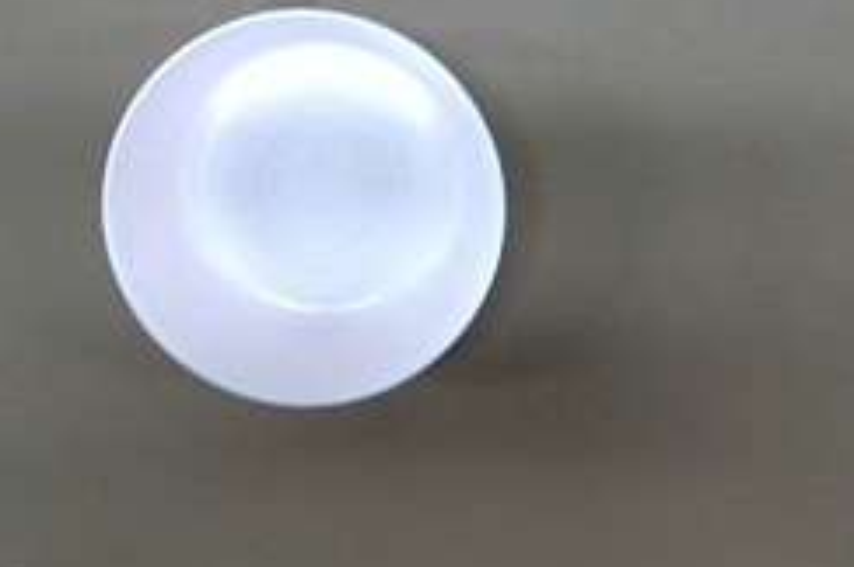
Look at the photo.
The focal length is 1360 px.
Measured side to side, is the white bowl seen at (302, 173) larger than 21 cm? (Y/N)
N.
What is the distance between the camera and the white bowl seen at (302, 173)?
443 mm.
